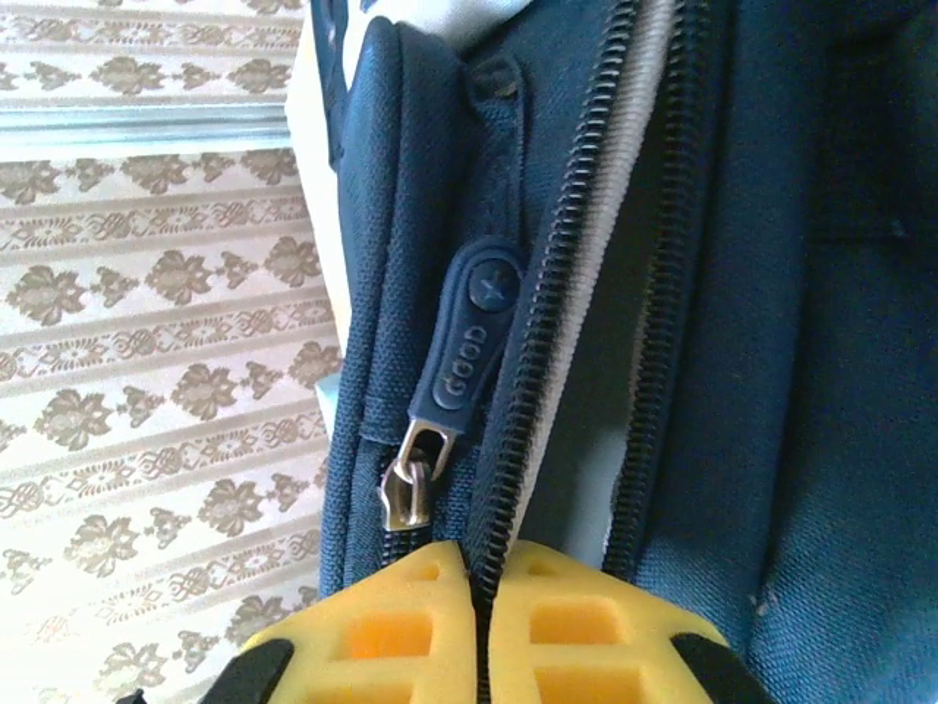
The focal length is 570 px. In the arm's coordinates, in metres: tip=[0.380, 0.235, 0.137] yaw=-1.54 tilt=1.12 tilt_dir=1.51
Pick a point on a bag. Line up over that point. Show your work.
Bag: pixel (692, 263)
Spot straight below the gripper: (655, 505)
Gap right in the picture ≈ -0.003 m
Gap up in the picture ≈ 0.045 m
Picture right, in the arm's axes = (cos(yaw), sin(yaw)) = (cos(-1.54), sin(-1.54)) = (0.031, -1.000)
Picture up, in the arm's axes = (-sin(yaw), cos(yaw)) = (1.000, 0.031)
Move = gap right × picture right + gap up × picture up = -0.003 × (0.031, -1.000) + 0.045 × (1.000, 0.031) = (0.045, 0.004) m
Target = tip + move = (0.380, 0.235) + (0.045, 0.004) = (0.425, 0.239) m
Distance to move = √(0.045² + 0.004²) = 0.045 m
Lined up before the move (within 0.02 m)? 0.045 ≥ 0.02, so no
